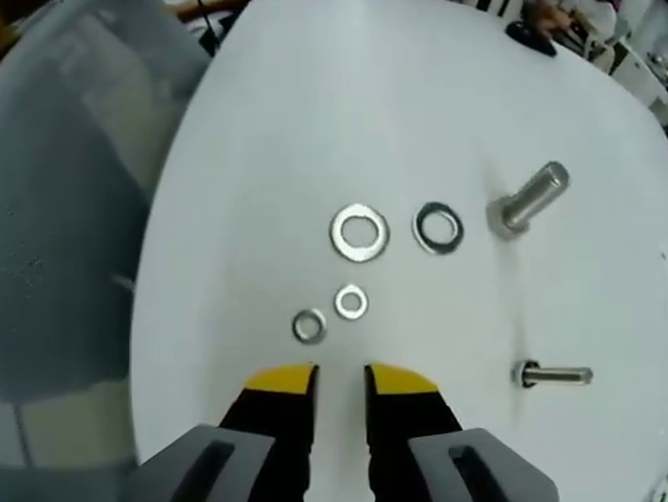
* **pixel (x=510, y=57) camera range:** 0.258 m
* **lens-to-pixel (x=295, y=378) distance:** 0.095 m
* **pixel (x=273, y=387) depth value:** 0.088 m
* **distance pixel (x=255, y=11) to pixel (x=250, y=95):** 0.215 m
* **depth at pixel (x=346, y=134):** 0.193 m
